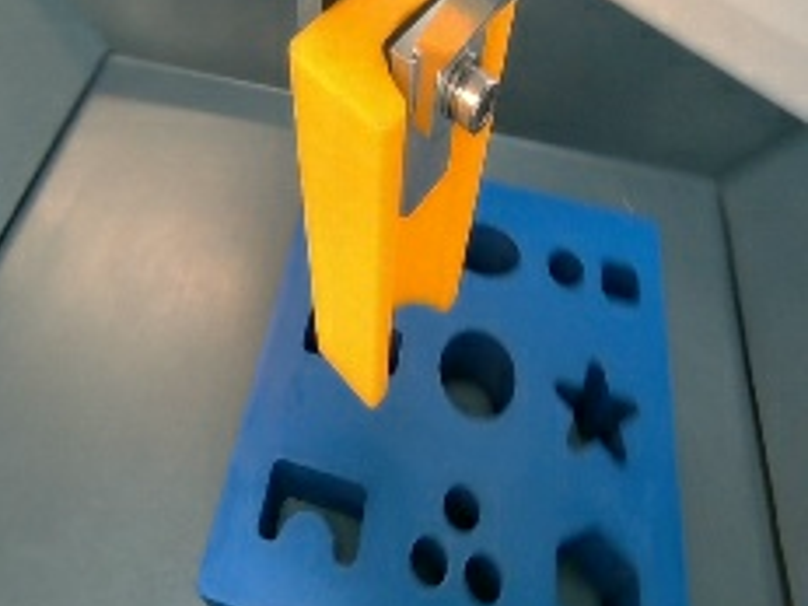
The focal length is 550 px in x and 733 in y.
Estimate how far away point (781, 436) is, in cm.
32.7
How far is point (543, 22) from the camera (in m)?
0.404
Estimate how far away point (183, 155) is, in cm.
45.0
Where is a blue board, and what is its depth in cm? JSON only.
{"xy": [505, 530], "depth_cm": 27.1}
